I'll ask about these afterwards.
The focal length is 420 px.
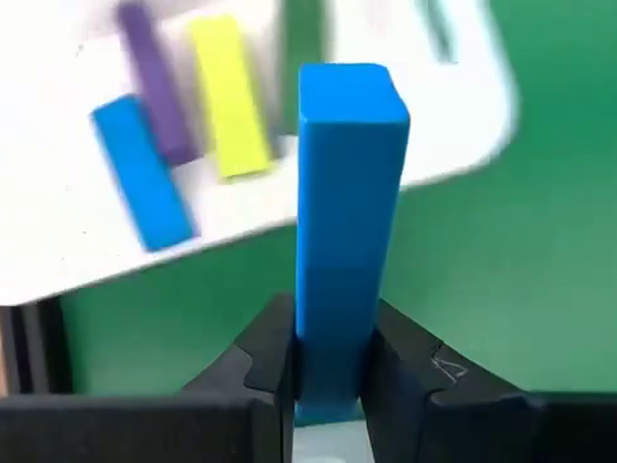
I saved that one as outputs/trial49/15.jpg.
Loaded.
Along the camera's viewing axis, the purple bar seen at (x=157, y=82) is 0.207 metres out.
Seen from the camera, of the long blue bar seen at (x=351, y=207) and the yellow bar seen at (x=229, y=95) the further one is the yellow bar.
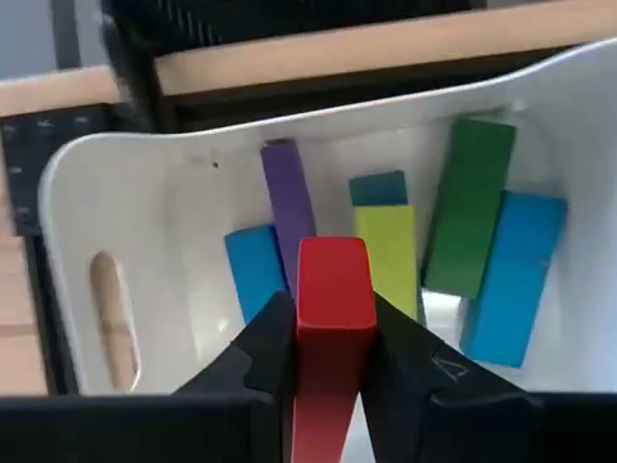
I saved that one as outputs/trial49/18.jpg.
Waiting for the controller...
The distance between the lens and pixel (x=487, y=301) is 0.188 metres.
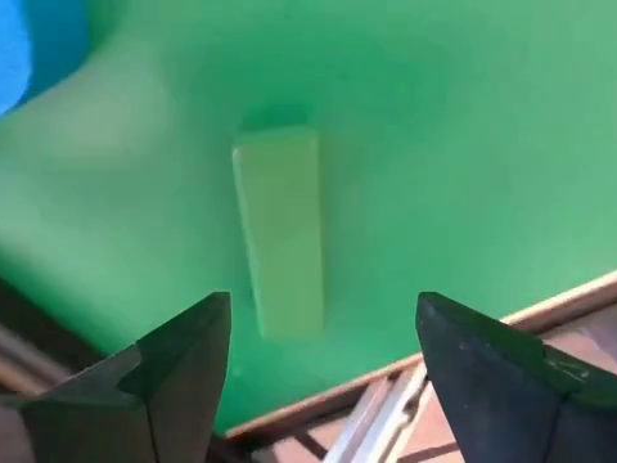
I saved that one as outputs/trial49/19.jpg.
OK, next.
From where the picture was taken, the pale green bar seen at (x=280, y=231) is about 0.140 metres away.
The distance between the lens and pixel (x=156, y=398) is 0.060 metres.
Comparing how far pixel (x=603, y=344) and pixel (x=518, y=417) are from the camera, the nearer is pixel (x=518, y=417).
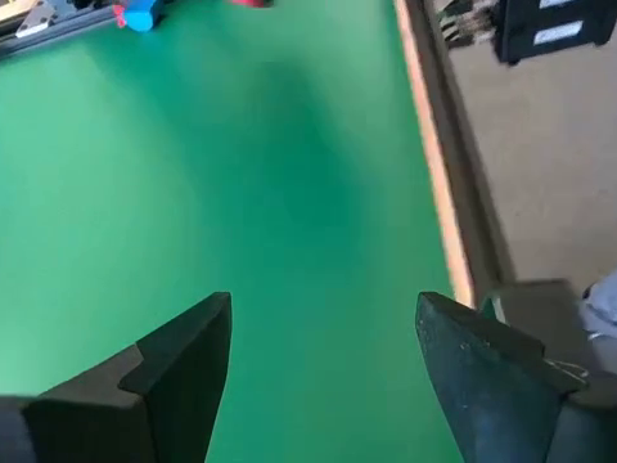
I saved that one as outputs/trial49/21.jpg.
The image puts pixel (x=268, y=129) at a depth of 0.297 metres.
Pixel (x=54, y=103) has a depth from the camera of 0.408 metres.
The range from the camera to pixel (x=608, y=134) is 1.119 metres.
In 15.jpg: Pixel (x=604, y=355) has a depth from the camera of 0.218 metres.
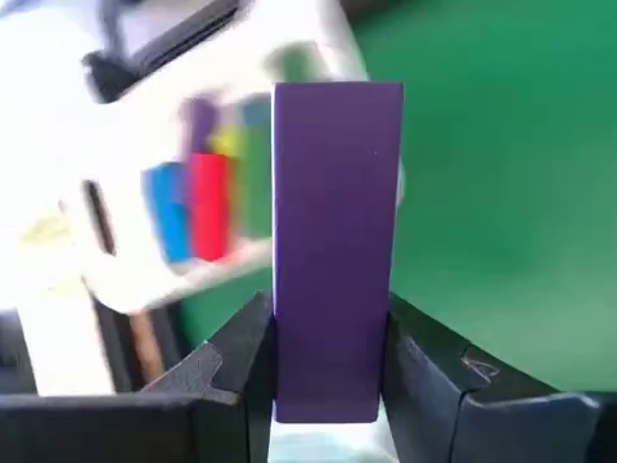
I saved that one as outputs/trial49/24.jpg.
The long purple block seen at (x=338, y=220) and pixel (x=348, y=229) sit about 0.003 metres from each other.
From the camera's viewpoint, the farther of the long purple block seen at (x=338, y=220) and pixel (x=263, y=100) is pixel (x=263, y=100).
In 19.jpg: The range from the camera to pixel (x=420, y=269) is 0.158 metres.
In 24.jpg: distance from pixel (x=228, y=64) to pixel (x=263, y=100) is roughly 0.034 metres
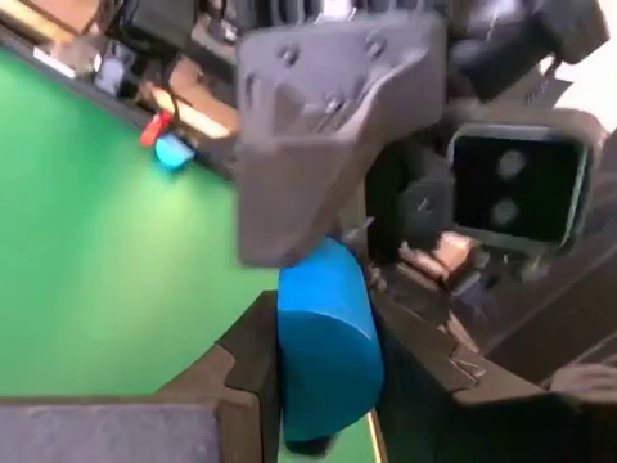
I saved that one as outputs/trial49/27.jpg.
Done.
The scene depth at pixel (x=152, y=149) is 0.484 metres.
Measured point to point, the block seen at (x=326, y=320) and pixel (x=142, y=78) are 0.515 metres apart.
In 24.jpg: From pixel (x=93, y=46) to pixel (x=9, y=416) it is 0.422 metres.
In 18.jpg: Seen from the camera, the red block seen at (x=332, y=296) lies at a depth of 0.082 metres.
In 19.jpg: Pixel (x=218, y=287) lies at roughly 0.158 metres from the camera.
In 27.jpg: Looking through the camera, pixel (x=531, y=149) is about 0.145 metres away.
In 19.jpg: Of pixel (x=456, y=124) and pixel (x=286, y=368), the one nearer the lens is pixel (x=456, y=124).
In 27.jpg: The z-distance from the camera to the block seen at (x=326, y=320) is 0.082 metres.
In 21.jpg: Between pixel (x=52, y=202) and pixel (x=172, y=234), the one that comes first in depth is pixel (x=172, y=234).
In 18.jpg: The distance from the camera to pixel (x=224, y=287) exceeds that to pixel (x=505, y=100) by 0.041 metres.
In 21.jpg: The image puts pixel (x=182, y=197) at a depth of 0.285 metres.
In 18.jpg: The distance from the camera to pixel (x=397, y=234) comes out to 0.181 metres.
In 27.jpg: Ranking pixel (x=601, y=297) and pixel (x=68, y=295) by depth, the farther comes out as pixel (x=601, y=297).
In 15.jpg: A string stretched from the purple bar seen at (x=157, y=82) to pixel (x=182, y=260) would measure 0.091 metres.
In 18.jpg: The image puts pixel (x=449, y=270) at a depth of 0.189 metres.
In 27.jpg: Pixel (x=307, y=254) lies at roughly 0.116 metres from the camera.
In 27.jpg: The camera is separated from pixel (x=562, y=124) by 0.142 metres.
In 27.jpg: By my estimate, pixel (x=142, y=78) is 0.505 metres from the camera.
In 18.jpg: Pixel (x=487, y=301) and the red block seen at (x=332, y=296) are 0.131 metres apart.
